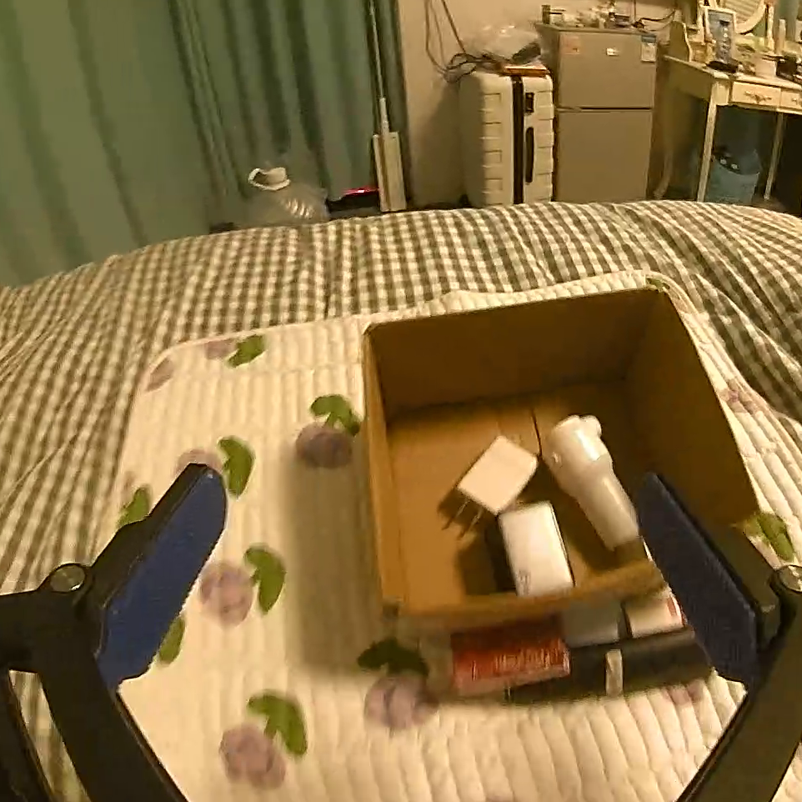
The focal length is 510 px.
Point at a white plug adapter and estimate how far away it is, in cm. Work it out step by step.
Pixel: (497, 474)
Edge pixels: (476, 460), (521, 492)
Size in the image = sqrt((521 - 476)**2 + (492 - 460)**2) = 55 px
Actual size ~ 4.0 cm
Depth = focal length * actual size / size in the image = 510 * 4.0 / 55 = 37.1 cm
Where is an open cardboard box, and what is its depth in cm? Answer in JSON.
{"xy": [683, 405], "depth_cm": 32.8}
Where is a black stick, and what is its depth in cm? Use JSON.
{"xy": [649, 663], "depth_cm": 24.4}
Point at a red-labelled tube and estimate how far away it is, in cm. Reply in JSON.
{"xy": [508, 660], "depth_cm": 25.1}
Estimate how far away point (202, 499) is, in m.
0.091
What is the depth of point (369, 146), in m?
2.193
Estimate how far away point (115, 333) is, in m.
0.475
